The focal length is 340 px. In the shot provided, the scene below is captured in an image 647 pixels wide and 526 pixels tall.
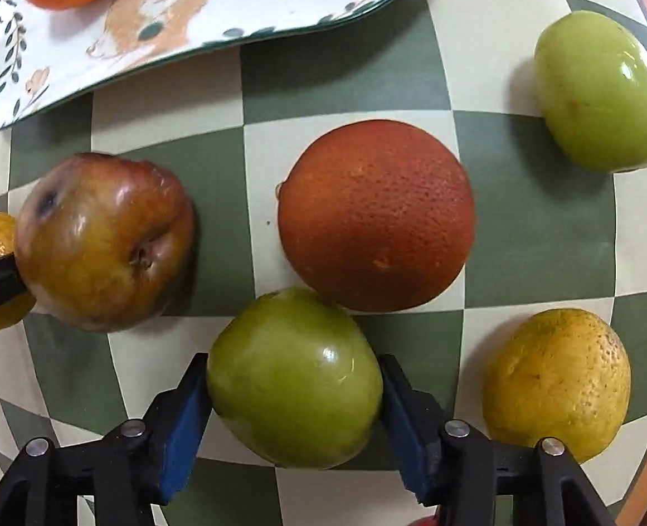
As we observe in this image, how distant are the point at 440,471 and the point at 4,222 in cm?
19.5

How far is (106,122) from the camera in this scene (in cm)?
12.9

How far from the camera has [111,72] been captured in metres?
0.101

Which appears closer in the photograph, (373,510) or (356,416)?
(356,416)

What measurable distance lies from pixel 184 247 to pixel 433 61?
0.118 metres

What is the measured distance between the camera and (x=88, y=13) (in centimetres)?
11.5

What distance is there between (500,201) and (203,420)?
0.130 metres

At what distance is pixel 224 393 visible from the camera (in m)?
0.091

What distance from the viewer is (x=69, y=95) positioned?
10.1 centimetres

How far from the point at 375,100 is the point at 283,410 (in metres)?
0.109

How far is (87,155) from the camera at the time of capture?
83mm

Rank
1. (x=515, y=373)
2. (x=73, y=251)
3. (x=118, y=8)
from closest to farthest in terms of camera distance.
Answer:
(x=73, y=251) < (x=515, y=373) < (x=118, y=8)

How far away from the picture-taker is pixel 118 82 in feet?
0.413

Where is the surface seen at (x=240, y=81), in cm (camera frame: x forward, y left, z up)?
(12.1, 3.2, 7.3)

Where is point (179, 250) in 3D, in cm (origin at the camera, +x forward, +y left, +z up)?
(10.8, 4.8, 0.4)

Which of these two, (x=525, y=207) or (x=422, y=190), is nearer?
(x=422, y=190)

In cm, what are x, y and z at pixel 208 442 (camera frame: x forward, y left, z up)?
(14.3, 5.4, -8.7)

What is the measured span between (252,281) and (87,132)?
0.369 ft

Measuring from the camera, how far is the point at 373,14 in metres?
0.113

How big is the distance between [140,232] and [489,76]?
0.452 feet

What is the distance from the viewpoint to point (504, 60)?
109 mm

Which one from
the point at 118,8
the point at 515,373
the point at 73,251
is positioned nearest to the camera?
the point at 73,251

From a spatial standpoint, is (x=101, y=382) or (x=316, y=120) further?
(x=101, y=382)
